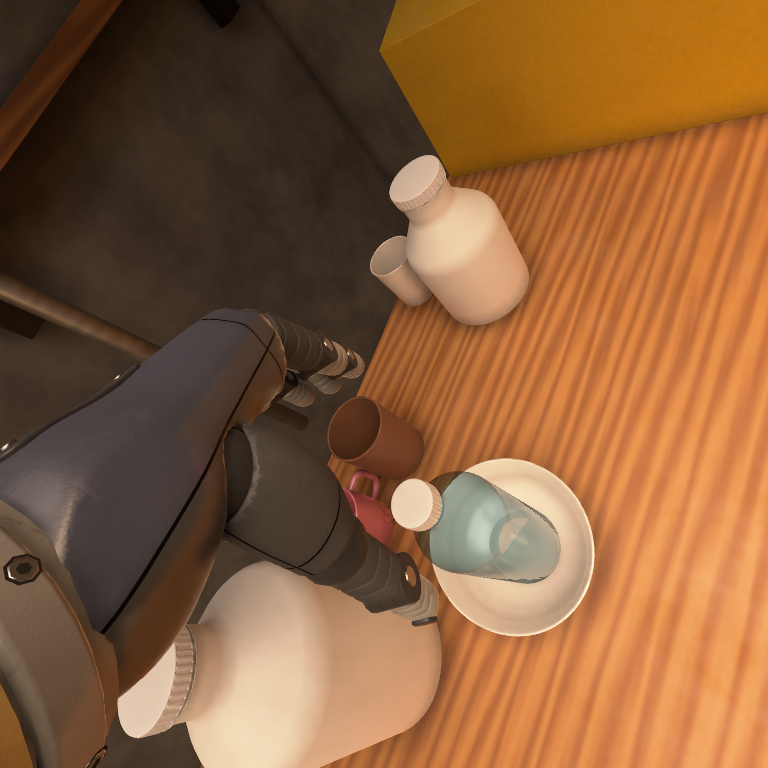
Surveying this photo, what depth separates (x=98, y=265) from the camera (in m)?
1.104

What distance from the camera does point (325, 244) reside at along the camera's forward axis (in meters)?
1.657

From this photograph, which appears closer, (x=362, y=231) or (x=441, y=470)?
(x=441, y=470)

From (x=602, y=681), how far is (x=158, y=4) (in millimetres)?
1733

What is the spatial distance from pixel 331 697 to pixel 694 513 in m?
0.413

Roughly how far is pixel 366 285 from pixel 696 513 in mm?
1595

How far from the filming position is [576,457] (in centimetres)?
53.1

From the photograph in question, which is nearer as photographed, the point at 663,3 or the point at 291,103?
the point at 663,3

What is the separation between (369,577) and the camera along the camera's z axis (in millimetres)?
125

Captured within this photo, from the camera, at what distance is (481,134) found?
0.777 meters

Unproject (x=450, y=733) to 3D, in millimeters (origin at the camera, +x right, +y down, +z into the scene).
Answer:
(79, 416, 487)

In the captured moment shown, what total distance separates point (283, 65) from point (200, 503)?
5.799 feet

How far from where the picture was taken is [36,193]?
0.990m

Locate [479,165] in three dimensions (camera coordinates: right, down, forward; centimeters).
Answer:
(19.8, -45.3, 84.7)

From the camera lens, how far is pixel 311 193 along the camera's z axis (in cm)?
157.1

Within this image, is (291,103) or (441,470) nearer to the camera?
(441,470)

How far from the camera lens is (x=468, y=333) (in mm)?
710

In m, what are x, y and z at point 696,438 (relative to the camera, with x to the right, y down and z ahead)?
(0.357, 0.062, 0.467)

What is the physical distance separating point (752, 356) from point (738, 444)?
0.107 m

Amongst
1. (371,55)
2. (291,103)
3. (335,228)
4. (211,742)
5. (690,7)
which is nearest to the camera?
(211,742)

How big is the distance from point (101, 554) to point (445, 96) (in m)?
0.875

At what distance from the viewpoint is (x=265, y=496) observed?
94mm

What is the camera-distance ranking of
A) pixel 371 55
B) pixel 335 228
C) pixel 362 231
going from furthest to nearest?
1. pixel 362 231
2. pixel 335 228
3. pixel 371 55
